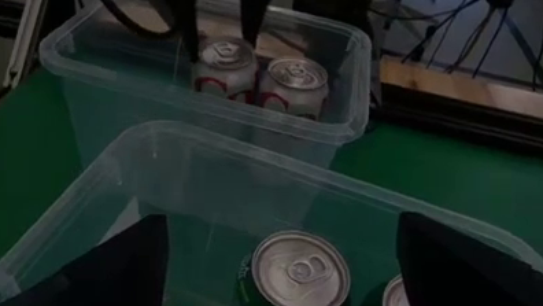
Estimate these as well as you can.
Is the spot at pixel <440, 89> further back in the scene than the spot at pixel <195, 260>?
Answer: Yes.
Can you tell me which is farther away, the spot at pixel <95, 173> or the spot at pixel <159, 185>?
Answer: The spot at pixel <159, 185> is the more distant one.
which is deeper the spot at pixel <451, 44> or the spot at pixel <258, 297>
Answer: The spot at pixel <451, 44> lies farther out.
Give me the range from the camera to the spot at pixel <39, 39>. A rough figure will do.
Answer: Estimated at 55 centimeters.
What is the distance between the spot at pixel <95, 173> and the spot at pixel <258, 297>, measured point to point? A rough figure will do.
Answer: Best guess: 11 centimeters.
